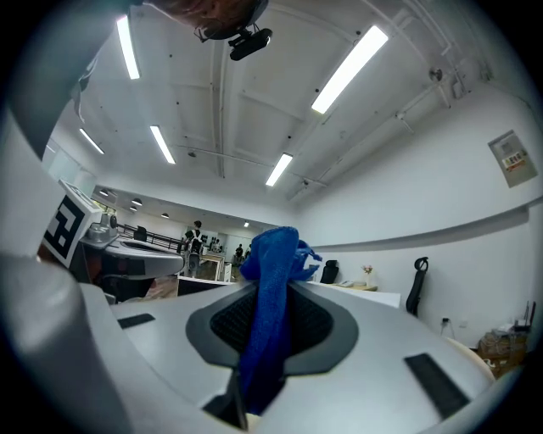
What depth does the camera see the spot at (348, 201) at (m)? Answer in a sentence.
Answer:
Its depth is about 2.41 m.
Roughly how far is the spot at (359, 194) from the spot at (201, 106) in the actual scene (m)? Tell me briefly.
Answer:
Around 3.56 m.
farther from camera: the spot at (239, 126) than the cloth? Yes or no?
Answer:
Yes.
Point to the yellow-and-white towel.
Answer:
No yellow-and-white towel in view, so I can't say.
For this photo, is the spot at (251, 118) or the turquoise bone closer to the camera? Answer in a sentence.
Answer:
I don't see the turquoise bone anywhere in the frame.
